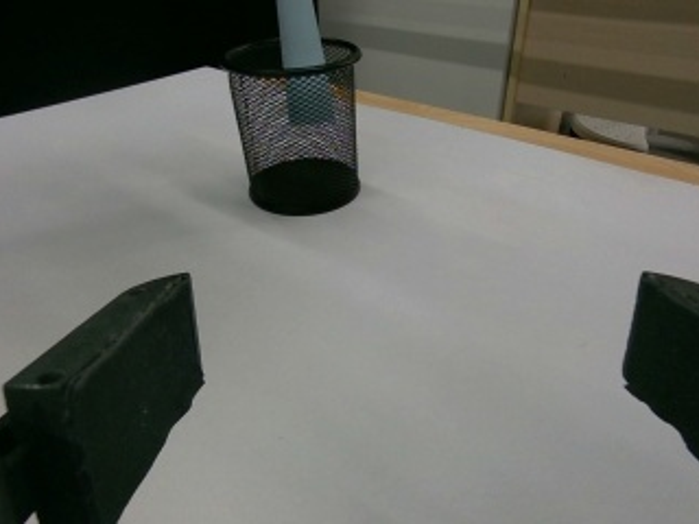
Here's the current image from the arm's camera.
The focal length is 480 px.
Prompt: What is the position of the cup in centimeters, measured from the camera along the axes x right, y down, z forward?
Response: (-4.7, -7.5, 30.2)

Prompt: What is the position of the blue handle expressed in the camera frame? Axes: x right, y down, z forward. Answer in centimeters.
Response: (-4.8, -14.4, 31.4)

